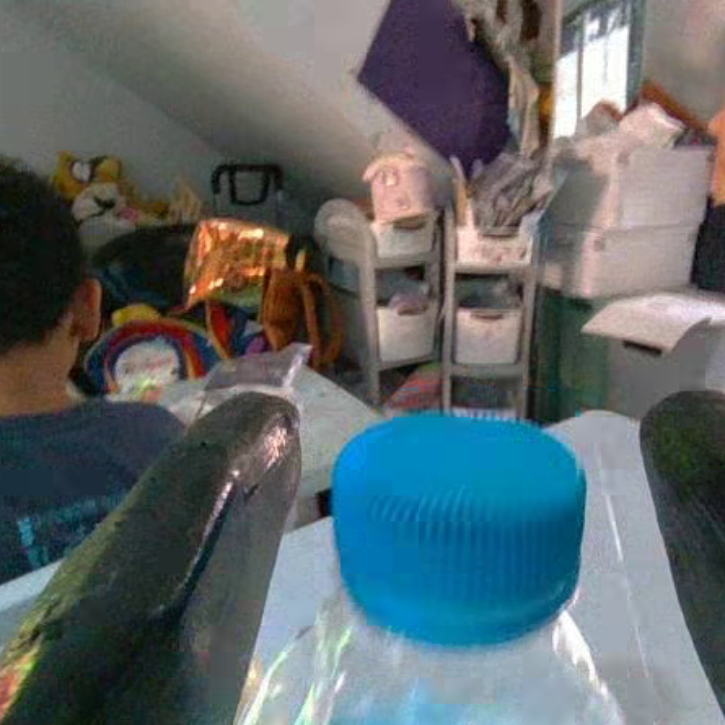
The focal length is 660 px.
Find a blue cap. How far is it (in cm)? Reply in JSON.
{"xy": [455, 522], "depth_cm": 6.9}
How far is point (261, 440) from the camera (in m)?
0.075
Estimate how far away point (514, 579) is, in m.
0.068
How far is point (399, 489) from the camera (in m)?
0.074
